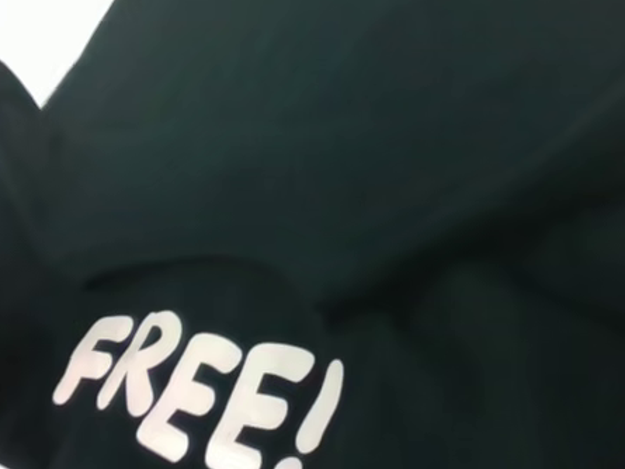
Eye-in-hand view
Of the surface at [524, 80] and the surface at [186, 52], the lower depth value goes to the surface at [524, 80].
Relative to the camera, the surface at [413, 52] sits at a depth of 40.7 centimeters.
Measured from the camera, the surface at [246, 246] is 40.3 centimeters away.
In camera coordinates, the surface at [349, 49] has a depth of 43.4 centimeters.
